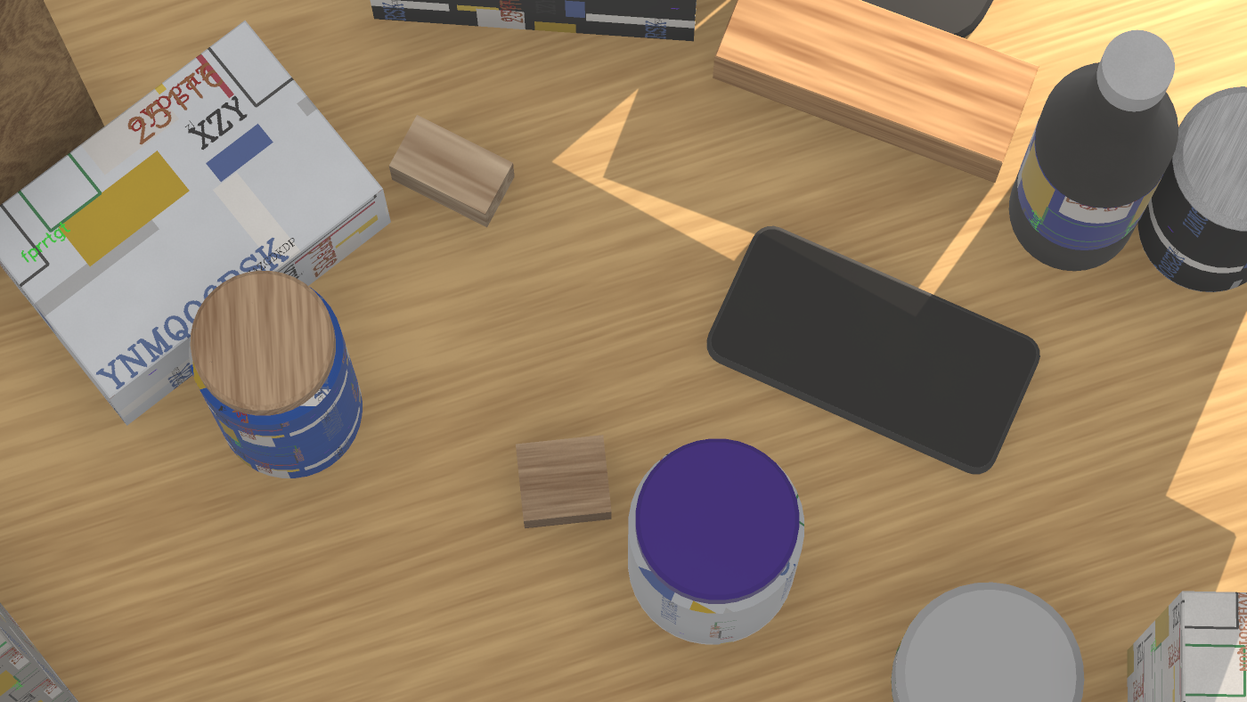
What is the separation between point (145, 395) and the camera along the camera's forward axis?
1.718 m

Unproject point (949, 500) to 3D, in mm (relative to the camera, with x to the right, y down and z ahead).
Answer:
(151, 69, 1732)

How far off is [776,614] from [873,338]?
137mm

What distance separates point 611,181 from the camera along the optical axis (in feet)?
5.792

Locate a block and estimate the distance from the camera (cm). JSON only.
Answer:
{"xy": [880, 77], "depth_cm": 174.0}

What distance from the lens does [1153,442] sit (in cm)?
173.8

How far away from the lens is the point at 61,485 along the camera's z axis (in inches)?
68.24

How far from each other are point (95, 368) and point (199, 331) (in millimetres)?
103

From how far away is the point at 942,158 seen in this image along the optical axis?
175.8cm

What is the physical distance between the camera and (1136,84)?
5.037ft

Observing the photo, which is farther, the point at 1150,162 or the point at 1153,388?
the point at 1153,388

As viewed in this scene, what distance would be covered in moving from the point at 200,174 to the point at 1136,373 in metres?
0.443

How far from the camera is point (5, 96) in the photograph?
162.4 centimetres

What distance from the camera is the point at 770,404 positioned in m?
1.742

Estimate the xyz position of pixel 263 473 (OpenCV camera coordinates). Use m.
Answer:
(-0.166, 0.057, 1.728)

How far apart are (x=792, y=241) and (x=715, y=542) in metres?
0.200

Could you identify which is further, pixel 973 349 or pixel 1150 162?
pixel 973 349
